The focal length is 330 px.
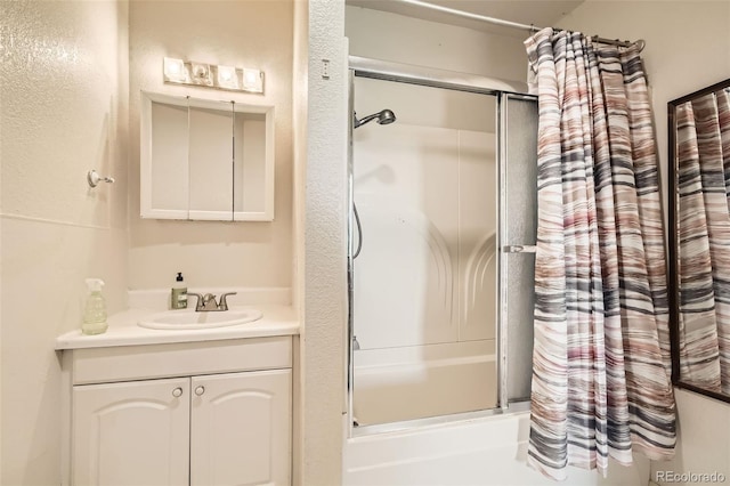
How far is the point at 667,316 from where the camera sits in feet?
4.62

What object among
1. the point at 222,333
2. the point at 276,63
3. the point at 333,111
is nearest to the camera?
the point at 333,111

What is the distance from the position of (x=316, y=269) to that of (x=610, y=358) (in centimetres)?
123

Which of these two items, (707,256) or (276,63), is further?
(276,63)

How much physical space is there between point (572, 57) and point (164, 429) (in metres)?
2.25

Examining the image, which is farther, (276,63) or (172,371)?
(276,63)

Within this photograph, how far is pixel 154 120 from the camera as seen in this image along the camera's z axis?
1786mm

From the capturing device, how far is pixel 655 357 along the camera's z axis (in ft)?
4.43

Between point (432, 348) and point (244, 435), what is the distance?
4.00 ft

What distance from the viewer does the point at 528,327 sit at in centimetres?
146

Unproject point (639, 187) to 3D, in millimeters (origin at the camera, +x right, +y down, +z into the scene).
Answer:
(1179, -238, 1433)

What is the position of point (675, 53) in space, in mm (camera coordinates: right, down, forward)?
(1342, -820, 1438)

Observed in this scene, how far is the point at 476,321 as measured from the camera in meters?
2.25

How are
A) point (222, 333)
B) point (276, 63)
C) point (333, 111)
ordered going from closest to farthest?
point (333, 111), point (222, 333), point (276, 63)

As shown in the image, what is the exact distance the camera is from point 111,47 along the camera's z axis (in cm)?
163

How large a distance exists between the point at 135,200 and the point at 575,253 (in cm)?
216

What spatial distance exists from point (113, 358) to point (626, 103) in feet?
7.80

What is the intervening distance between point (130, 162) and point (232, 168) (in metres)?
0.53

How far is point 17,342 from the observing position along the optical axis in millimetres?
1039

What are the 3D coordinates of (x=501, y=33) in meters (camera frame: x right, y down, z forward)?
(0.90, -1.39, 2.21)

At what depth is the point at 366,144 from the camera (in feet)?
6.73

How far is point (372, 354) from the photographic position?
6.76 feet
